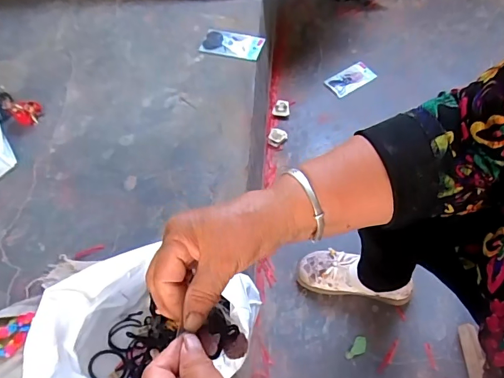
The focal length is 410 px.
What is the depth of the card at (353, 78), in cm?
115.1
